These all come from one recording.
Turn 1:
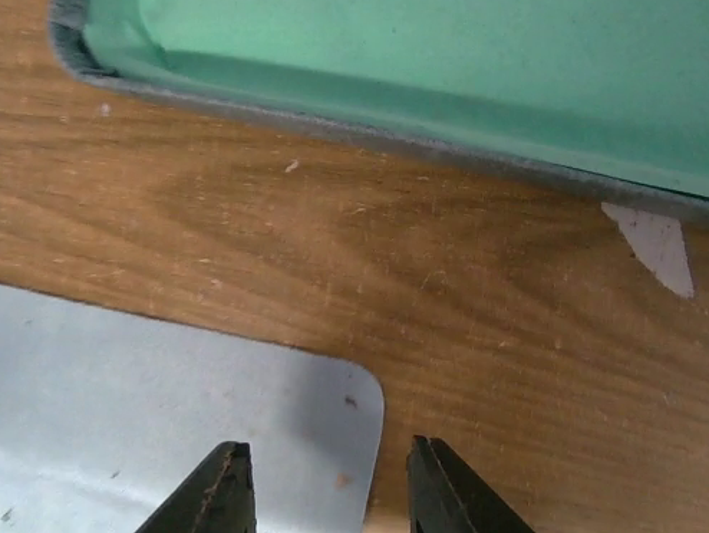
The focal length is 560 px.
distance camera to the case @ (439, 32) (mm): 99
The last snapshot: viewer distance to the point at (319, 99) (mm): 102
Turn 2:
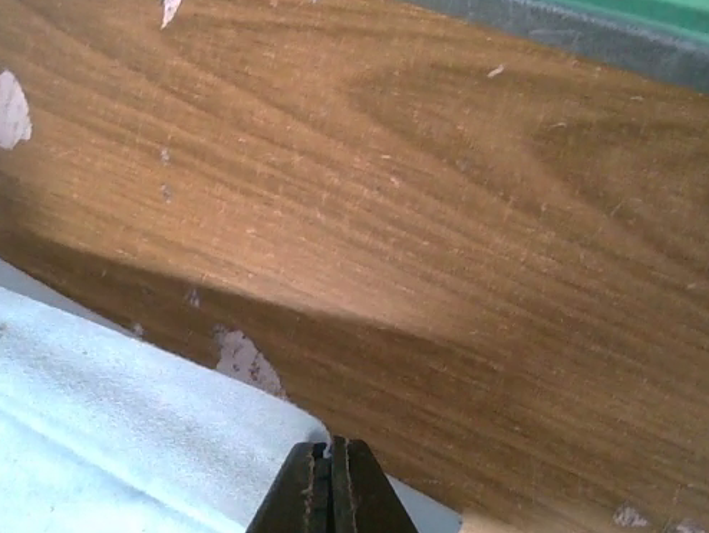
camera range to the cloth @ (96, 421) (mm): 118
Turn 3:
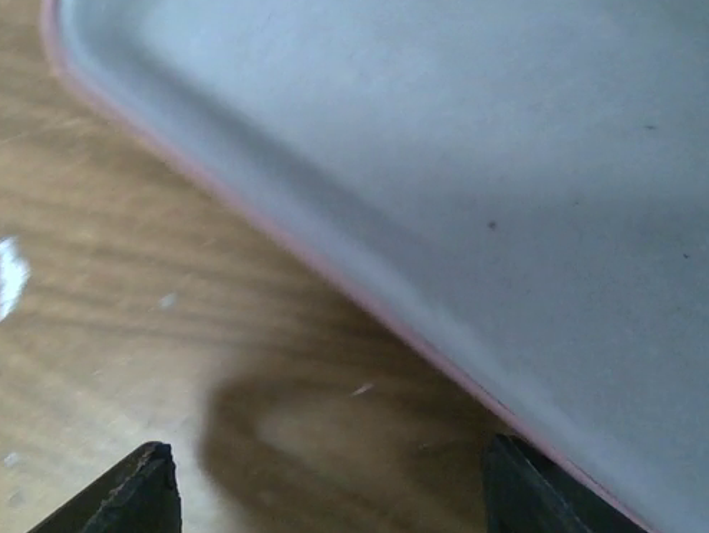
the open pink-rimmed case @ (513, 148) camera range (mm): 94
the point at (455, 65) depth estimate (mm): 94
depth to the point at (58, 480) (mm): 106
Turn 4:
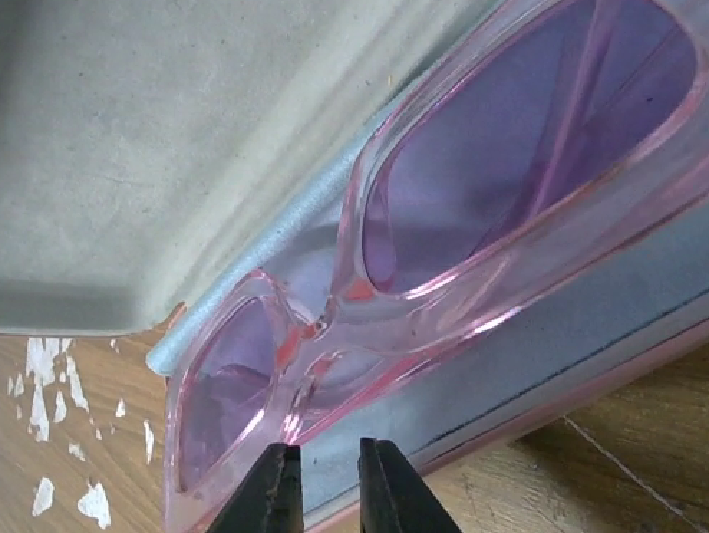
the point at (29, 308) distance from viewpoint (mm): 137
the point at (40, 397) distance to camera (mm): 272
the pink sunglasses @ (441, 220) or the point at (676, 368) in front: point at (676, 368)
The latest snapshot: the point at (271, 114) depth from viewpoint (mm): 121
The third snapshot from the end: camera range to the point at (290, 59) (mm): 115
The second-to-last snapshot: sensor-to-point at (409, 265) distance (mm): 97
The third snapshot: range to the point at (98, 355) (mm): 104
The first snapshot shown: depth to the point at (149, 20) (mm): 102
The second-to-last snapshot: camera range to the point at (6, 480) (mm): 107
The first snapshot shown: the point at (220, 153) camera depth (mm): 106
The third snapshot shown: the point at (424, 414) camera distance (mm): 98
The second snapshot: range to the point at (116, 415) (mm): 116
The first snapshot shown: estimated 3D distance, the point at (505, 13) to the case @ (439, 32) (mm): 11
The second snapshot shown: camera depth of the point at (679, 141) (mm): 97
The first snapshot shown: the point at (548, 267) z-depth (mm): 102
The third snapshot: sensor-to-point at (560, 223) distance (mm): 94
